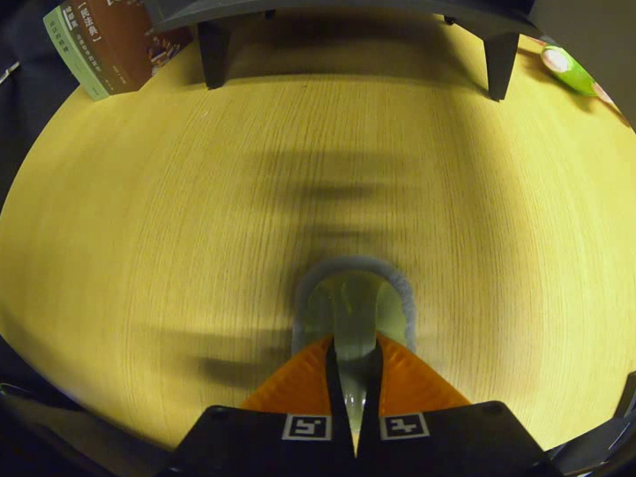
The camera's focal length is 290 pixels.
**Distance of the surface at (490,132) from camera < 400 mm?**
Yep.

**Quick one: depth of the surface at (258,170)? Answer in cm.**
Its depth is about 22.2 cm.

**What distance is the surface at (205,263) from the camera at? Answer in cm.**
The depth is 20.3 cm.

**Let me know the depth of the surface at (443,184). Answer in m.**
Approximately 0.205 m.

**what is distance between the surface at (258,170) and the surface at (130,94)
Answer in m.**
Close to 0.274 m.

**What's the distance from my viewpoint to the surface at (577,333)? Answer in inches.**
It's roughly 6.0 in from the lens.

